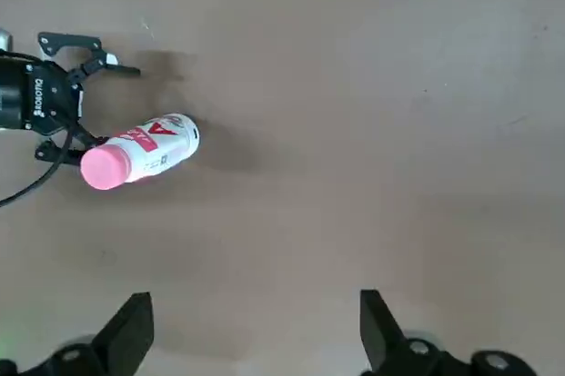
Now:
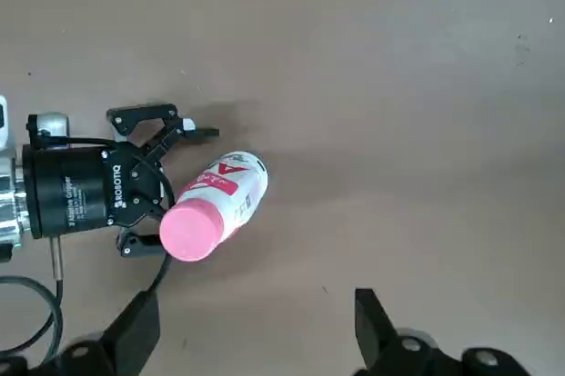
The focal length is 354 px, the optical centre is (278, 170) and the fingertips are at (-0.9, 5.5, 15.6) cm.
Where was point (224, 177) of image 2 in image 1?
[149, 136]
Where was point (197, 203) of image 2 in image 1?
[115, 150]
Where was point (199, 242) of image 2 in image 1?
[107, 178]
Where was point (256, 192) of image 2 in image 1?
[176, 153]
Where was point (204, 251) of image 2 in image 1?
[109, 185]
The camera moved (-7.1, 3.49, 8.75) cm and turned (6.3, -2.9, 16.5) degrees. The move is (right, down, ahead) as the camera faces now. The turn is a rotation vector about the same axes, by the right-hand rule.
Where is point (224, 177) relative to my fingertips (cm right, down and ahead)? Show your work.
In image 1: (149, 136)
Lens distortion: small
Without the rotation = (149, 136) rotated by (-6.3, 2.9, -16.5) degrees = (170, 210)
Shift in x = 170 − 224 = -54 px
Pixels from centre = 170 − 278 = -108 px
Depth = (focal length × move right − pixels from centre × move ahead) / shift = (354 × (-7.1) − (-108) × 8.75) / (-54) = (-2513.4 − (-945)) / (-54) = -1568.4 / (-54) = 29.0 cm
Right of the camera = (x − centre x) × depth / focal length = (224 − 278) × 29.0 / 354 = -4.4 cm
Down from the camera = (y − centre y) × depth / focal length = (177 − 170) × 29.0 / 354 = 0.6 cm
From the fingertips = (right, down, depth) − fingertips = (-4.4, 0.6, 29.0) − (-0.9, 5.5, 15.6) = (-3.5, -4.9, 13.4) cm
Between the fingers? no
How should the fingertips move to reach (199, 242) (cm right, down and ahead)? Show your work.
In image 1: (107, 178)
Lens distortion: small
Without the rotation = (107, 178) rotated by (-6.3, 2.9, -16.5) degrees = (141, 262)
Shift in x = 141 − 199 = -58 px
Pixels from centre = 141 − 278 = -137 px
Depth = (focal length × move right − pixels from centre × move ahead) / shift = (354 × (-7.1) − (-137) × 8.75) / (-58) = (-2513.4 − (-1198.75)) / (-58) = -1314.65 / (-58) = 22.7 cm
Right of the camera = (x − centre x) × depth / focal length = (199 − 278) × 22.7 / 354 = -5.1 cm
Down from the camera = (y − centre y) × depth / focal length = (242 − 170) × 22.7 / 354 = 4.6 cm
From the fingertips = (right, down, depth) − fingertips = (-5.1, 4.6, 22.7) − (-0.9, 5.5, 15.6) = (-4.2, -0.9, 7.1) cm
Between the fingers? no
